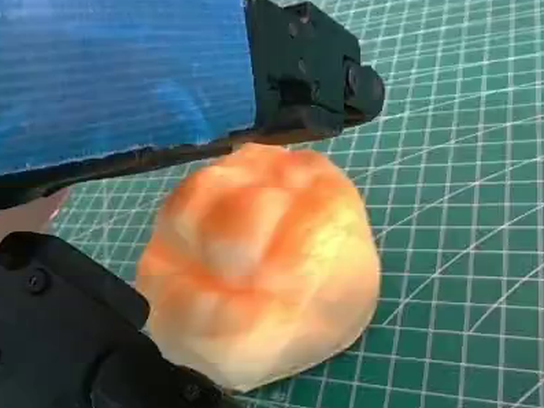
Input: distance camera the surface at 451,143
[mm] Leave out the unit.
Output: 211
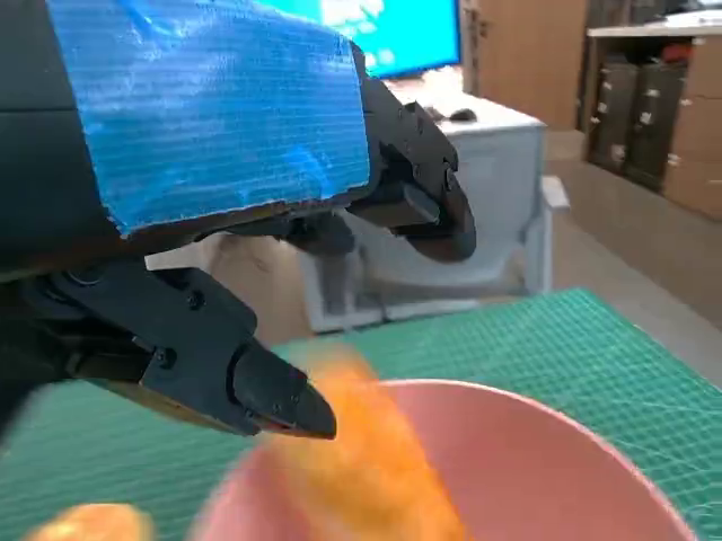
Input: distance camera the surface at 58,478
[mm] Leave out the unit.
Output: 342
